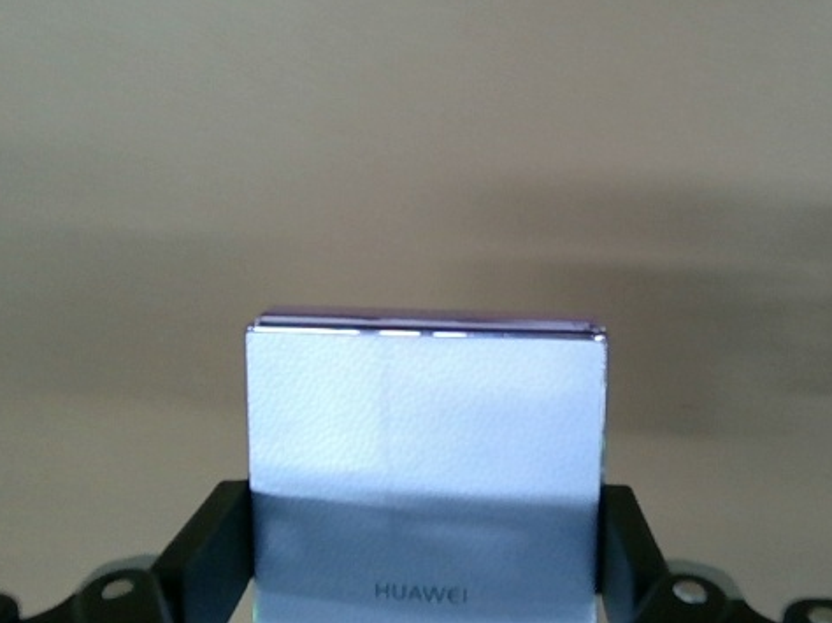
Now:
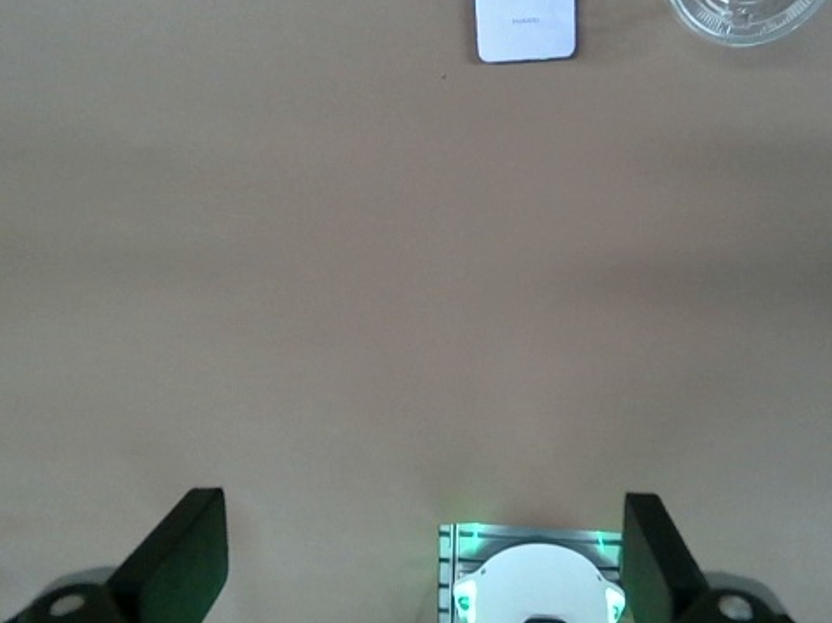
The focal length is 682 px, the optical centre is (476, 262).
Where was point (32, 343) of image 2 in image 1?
out of view
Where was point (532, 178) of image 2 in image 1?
[798, 539]
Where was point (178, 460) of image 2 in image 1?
out of view
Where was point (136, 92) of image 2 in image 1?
[236, 400]
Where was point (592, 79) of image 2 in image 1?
out of view
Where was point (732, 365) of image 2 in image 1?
out of view
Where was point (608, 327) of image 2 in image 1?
out of view
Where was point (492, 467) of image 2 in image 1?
out of view
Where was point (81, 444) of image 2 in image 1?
out of view
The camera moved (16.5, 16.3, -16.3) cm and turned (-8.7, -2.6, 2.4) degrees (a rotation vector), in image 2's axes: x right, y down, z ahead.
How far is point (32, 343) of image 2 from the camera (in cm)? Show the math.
Same point in image 1: out of view, so can't triangulate
Depth by eye ≈ 65.5 cm
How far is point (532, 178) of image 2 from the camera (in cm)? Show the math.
Same point in image 1: (798, 539)
Lens distortion: small
Without the rotation = (798, 539) rotated by (8.7, 2.6, -2.4) degrees = (829, 416)
Disparity in x = 829 - 532 = 297 px
Pixels from centre = 829 - 476 = 353 px
Depth = (focal length * move right - pixels from centre * move ahead) / disparity = (682 * 16.5 - 353 * (-16.3)) / 297 = (11253 - (-5753.9)) / 297 = 17006.9 / 297 = 57.3 cm
